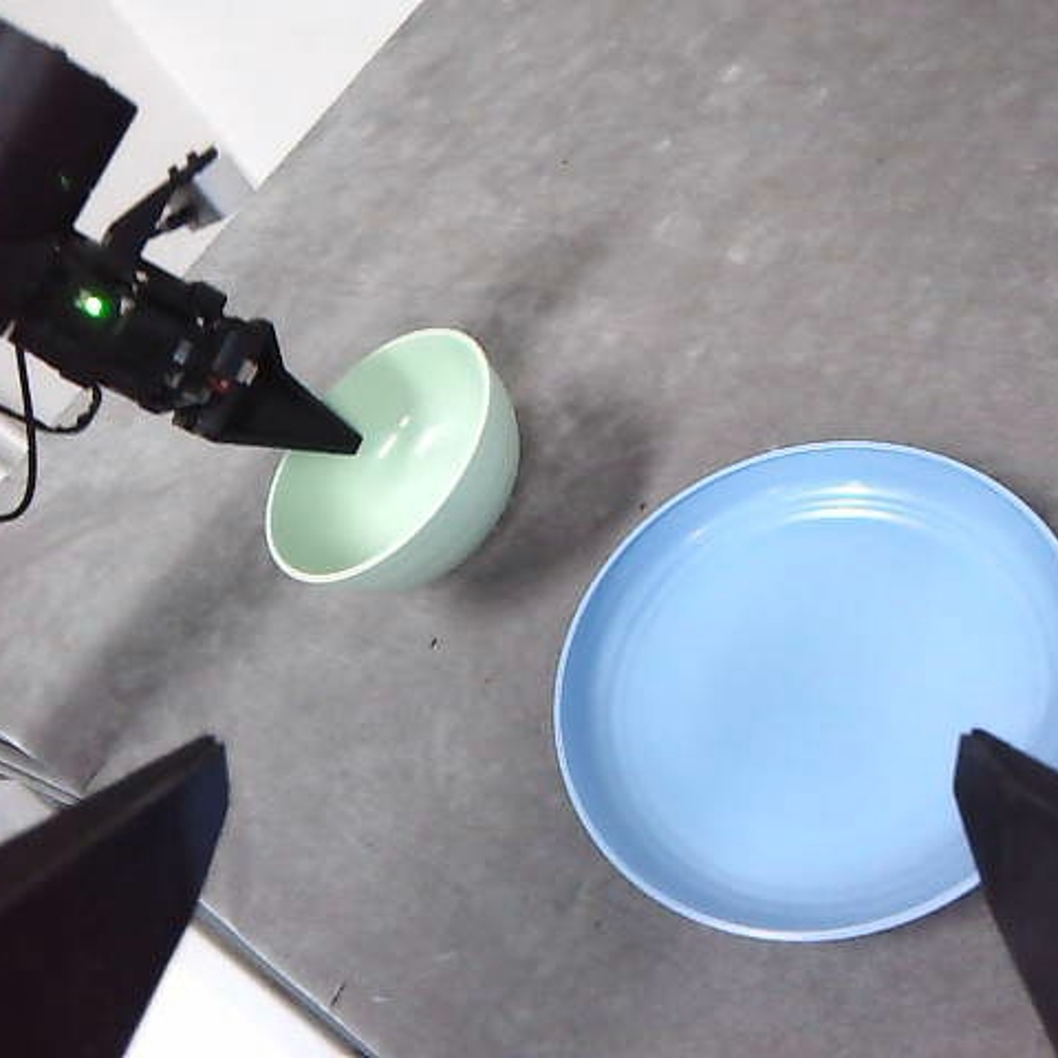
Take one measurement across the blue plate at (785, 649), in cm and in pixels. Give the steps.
Actual span ≈ 19.4 cm
Edge pixels: (647, 891), (994, 483)
Span in the image = √((994 − 647)² + (891 − 483)²) = 536 px
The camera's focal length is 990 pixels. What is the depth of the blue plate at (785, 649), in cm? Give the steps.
Distance from the camera = focal length × actual span / span in the image = 990 × 19.4 / 536 = 35.8 cm
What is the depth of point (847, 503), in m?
0.413
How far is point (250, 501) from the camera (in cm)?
61.3
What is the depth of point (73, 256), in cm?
40.2
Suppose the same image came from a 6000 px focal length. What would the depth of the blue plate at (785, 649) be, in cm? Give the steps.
Distance from the camera = focal length × actual span / span in the image = 6000 × 19.4 / 536 = 217.2 cm
